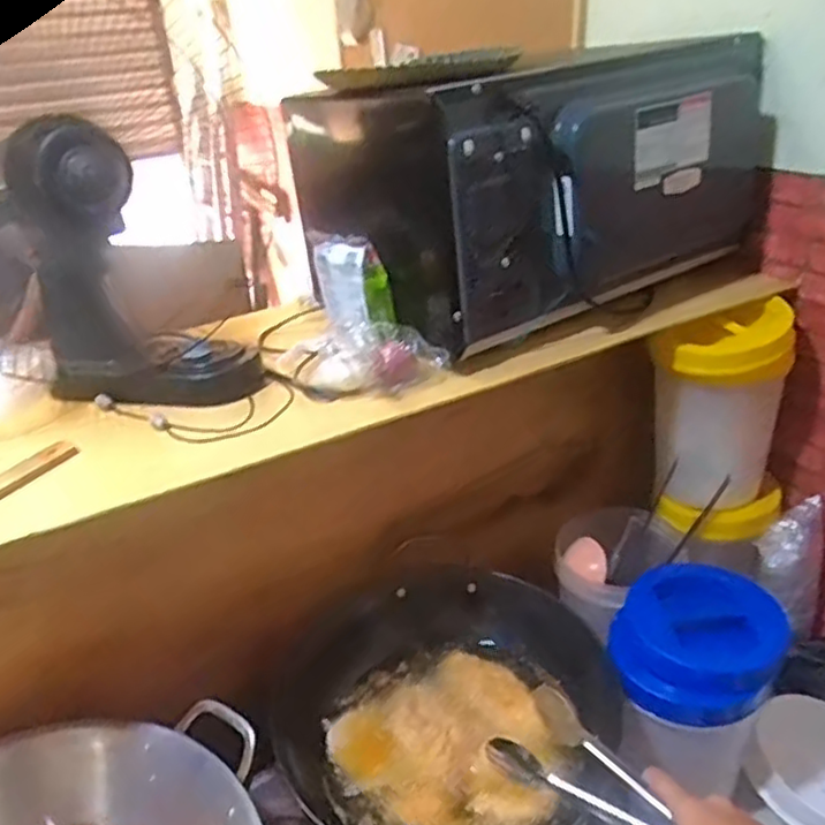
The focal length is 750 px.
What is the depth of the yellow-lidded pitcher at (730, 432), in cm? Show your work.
Edges: (724, 310), (733, 541)
True size: about 28.8 cm
Size in pixels = sqrt((733 - 724)^2 + (541 - 310)^2) = 231 px
Distance = focal length * true size / size in pixels = 750 * 28.8 / 231 = 93.5 cm
